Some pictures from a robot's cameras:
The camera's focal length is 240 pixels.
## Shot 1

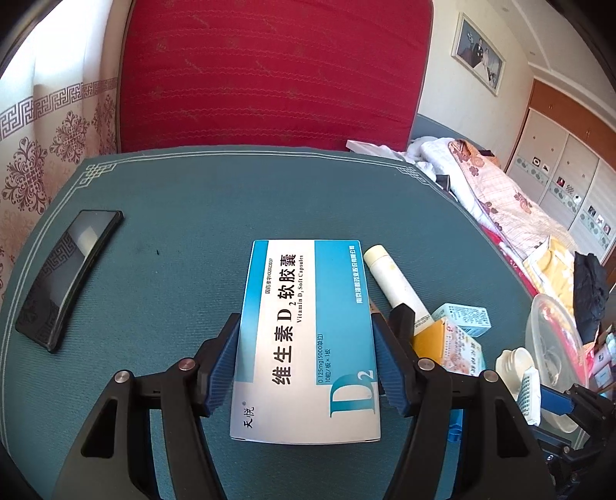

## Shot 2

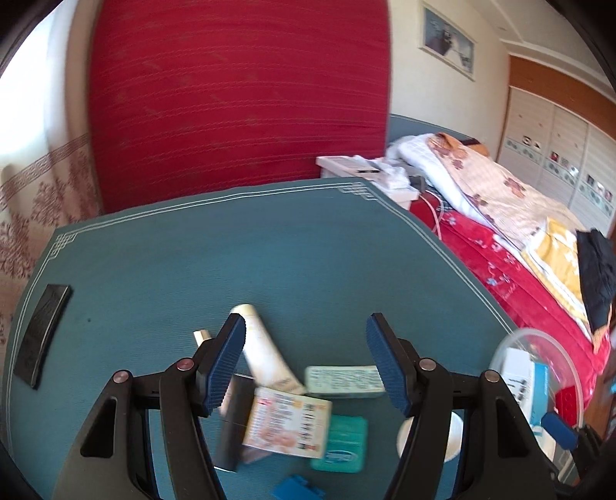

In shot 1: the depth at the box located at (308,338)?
9.9 centimetres
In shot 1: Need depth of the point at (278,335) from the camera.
10.0 centimetres
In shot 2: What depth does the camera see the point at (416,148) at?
128.9 centimetres
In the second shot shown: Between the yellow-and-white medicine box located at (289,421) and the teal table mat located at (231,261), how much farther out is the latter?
17.2 centimetres
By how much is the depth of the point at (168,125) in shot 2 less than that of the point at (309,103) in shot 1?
19.5 centimetres
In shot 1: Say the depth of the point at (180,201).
24.0 centimetres
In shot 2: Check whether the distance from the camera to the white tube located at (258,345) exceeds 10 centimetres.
Yes
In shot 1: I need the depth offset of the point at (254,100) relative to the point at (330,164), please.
47.5 centimetres
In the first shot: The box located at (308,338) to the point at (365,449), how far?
9.2 centimetres
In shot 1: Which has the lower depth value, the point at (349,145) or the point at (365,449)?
The point at (365,449)
